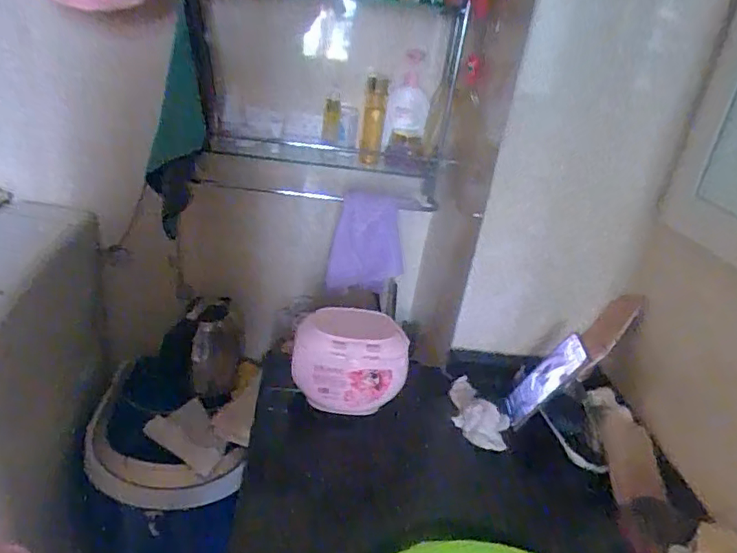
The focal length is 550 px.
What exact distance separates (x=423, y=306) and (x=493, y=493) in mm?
372

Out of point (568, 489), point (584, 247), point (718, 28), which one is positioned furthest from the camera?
point (584, 247)

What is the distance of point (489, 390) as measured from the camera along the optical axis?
2.973ft

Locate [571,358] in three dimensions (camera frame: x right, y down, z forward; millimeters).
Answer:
(304, 124, 847)

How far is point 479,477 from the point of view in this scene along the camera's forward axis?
0.868 meters

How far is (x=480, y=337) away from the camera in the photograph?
3.668 feet

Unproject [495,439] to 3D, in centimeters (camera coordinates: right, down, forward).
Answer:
(19.4, 25.1, 85.9)

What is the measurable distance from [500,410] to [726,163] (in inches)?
20.62

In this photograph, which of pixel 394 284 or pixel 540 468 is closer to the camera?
pixel 540 468

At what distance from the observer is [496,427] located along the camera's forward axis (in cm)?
86.2

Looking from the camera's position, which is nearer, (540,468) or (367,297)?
(540,468)

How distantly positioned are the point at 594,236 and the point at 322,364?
1.801ft

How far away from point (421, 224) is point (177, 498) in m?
0.687

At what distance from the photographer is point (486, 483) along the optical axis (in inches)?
33.93

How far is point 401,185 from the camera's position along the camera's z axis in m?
0.764

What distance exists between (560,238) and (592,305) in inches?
7.73

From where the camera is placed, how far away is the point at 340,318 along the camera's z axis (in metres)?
0.808

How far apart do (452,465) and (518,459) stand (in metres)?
0.099

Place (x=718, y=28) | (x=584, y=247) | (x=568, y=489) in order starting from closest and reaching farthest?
(x=718, y=28)
(x=568, y=489)
(x=584, y=247)

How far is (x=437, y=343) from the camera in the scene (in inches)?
45.96

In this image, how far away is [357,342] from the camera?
781 mm

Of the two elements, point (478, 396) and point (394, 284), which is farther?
point (394, 284)

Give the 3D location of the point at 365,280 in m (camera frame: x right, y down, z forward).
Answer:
(-0.006, 0.009, 1.023)
